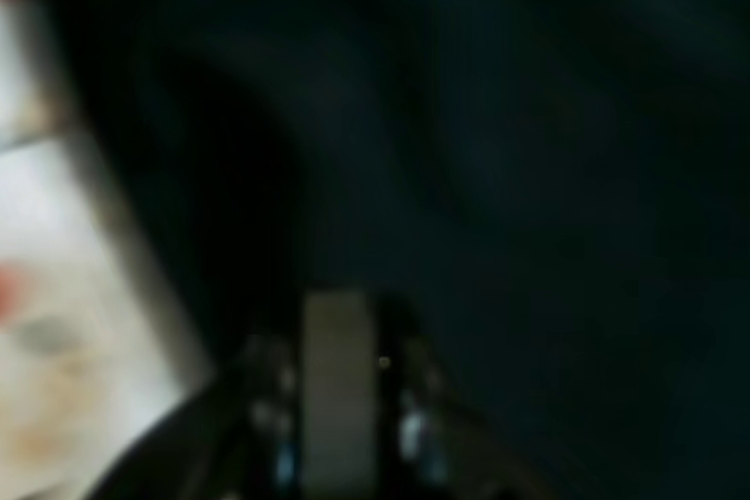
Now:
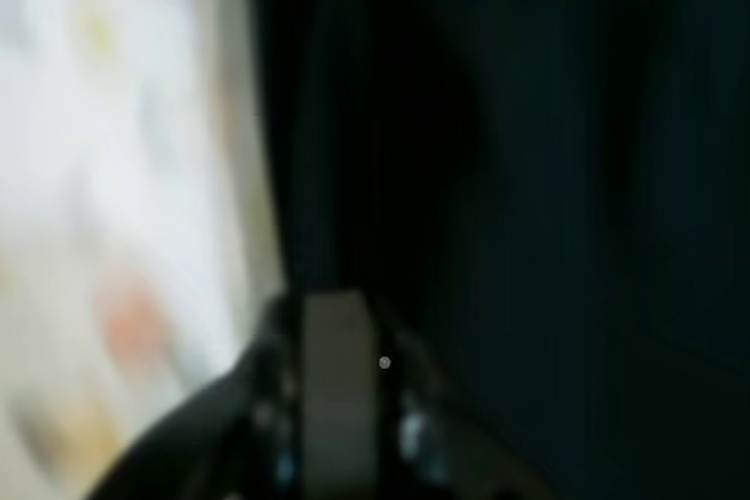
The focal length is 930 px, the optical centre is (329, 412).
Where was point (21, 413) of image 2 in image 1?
out of view
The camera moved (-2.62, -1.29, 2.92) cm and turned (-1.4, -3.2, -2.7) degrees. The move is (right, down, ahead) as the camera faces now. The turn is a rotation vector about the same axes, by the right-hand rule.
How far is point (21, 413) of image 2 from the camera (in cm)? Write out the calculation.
Same point in image 1: out of view, so can't triangulate
Estimated depth ~ 16.2 cm
